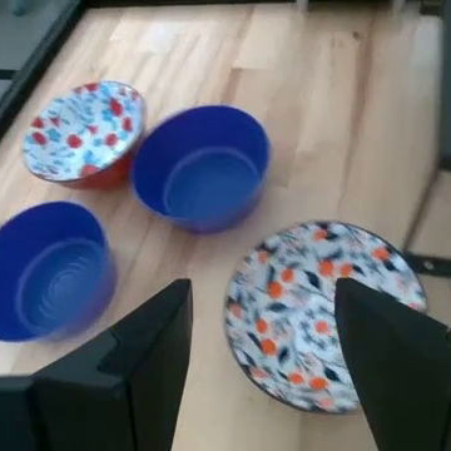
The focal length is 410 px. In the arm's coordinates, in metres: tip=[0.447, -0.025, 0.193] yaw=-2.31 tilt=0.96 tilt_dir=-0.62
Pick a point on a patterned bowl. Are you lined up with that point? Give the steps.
Patterned bowl: pixel (281, 292)
Going straight down, the gripper lands at: (293, 405)
Error right in the picture: about -0.004 m
Error up in the picture: about 0.083 m
Picture right, in the arm's axes = (cos(yaw), sin(yaw)) = (cos(-2.31), sin(-2.31)) = (-0.674, -0.739)
Picture up, in the arm's axes = (-sin(yaw), cos(yaw)) = (0.739, -0.674)
Move = error right * picture right + error up * picture up = -0.004 * (-0.674, -0.739) + 0.083 * (0.739, -0.674) = (0.064, -0.053) m
New position = tip + move = (0.447, -0.025) + (0.064, -0.053) = (0.511, -0.078) m
Distance to move = sqrt(0.064^2 + (-0.053)^2) = 0.083 m
Lined up (within 0.02 m)? 0.083 >= 0.02, so no
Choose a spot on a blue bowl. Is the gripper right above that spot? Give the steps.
Blue bowl: pixel (199, 164)
Going straight down, the gripper lands at: (293, 405)
Error right in the picture: about -0.072 m
Error up in the picture: about 0.226 m
Picture right, in the arm's axes = (cos(yaw), sin(yaw)) = (cos(-2.31), sin(-2.31)) = (-0.674, -0.739)
Picture up, in the arm's axes = (-sin(yaw), cos(yaw)) = (0.739, -0.674)
Move = error right * picture right + error up * picture up = -0.072 * (-0.674, -0.739) + 0.226 * (0.739, -0.674) = (0.216, -0.099) m
New position = tip + move = (0.447, -0.025) + (0.216, -0.099) = (0.663, -0.124) m
Distance to move = sqrt(0.216^2 + (-0.099)^2) = 0.238 m
Lined up (within 0.02 m)? 0.238 >= 0.02, so no
